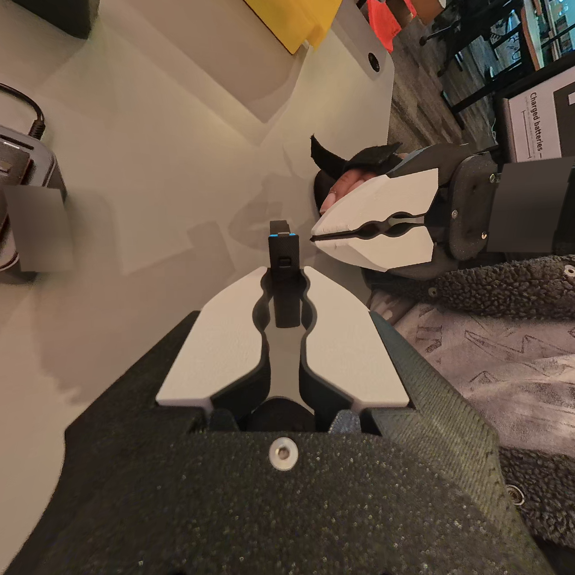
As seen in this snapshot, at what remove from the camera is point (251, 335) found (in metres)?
0.083

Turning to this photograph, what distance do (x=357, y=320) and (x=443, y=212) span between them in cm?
13.3

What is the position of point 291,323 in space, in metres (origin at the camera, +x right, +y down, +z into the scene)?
(0.003, 0.021, 0.141)

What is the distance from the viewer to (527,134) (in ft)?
1.733

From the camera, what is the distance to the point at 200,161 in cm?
23.6

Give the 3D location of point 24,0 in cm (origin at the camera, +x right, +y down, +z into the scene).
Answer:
(-18.1, -19.8, 16.6)

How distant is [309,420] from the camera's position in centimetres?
25.4

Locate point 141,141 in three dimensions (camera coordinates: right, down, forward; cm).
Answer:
(-12.5, -12.6, 20.7)

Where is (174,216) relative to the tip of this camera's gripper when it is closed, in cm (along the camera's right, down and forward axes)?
(-10.0, -5.4, 7.1)

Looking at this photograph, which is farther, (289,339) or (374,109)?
(374,109)

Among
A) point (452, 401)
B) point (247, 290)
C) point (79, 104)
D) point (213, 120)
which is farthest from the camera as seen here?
point (213, 120)

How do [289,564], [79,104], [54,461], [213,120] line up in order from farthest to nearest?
[213,120] → [79,104] → [54,461] → [289,564]

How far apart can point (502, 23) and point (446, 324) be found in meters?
7.043

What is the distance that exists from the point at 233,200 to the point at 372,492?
25.4 centimetres

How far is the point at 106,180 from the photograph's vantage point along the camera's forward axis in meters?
0.188

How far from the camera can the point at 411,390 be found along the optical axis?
2.61 inches

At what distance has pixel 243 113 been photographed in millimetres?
272

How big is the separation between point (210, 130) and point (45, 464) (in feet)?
0.975

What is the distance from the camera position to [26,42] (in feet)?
0.559

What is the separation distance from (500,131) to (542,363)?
23.73 inches

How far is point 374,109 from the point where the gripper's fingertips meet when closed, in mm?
464

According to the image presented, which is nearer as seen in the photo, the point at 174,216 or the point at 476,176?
the point at 476,176

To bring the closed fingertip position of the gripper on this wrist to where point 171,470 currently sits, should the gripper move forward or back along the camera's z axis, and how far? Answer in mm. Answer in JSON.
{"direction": "back", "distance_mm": 97}

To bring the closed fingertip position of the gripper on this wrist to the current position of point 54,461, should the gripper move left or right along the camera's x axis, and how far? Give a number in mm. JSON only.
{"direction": "left", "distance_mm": 147}

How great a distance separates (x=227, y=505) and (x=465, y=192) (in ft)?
0.686

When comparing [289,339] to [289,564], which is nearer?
[289,564]

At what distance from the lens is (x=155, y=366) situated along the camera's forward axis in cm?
7.1
